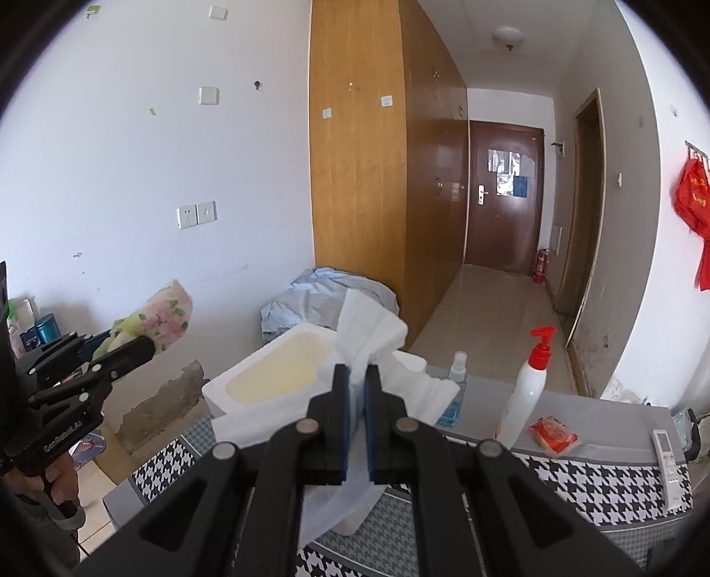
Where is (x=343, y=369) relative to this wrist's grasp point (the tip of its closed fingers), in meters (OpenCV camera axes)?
(-0.006, -0.009, -0.020)

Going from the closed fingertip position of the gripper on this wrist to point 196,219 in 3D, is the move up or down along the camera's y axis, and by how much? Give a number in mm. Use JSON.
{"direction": "up", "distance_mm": 368}

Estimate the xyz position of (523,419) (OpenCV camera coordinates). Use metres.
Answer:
(0.218, 0.152, 0.278)

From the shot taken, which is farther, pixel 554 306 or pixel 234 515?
pixel 554 306

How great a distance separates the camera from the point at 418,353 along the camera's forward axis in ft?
5.817

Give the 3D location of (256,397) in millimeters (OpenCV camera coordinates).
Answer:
(-111, 107, 279)

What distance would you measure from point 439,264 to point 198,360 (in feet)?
6.099

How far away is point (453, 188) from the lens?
87.76 inches

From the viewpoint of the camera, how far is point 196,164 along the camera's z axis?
0.841 meters

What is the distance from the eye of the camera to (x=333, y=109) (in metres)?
1.200

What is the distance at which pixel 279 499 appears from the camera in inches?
1.89

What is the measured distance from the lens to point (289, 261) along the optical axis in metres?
1.464

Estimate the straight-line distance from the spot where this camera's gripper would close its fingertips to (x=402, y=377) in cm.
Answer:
2.9

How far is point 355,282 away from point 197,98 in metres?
1.205

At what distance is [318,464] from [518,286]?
3.367 meters

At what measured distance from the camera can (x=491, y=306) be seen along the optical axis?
7.746 feet

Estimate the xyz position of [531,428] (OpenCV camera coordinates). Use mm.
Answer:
(279, 200, 330)

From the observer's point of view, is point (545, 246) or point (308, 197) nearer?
point (308, 197)

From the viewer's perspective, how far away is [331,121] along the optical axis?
1.239 m

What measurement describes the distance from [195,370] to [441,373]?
104.5cm

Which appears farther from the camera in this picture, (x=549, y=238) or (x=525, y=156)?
(x=549, y=238)

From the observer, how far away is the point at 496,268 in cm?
335.7

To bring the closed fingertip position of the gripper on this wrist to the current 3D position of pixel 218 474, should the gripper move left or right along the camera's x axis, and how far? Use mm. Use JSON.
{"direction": "left", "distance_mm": 36}

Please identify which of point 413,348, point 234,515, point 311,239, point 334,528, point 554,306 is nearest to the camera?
point 234,515

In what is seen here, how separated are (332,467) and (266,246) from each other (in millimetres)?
1341

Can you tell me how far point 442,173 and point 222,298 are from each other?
1719mm

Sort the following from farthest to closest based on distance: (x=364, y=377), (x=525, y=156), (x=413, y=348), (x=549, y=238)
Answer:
(x=549, y=238) > (x=525, y=156) > (x=413, y=348) > (x=364, y=377)
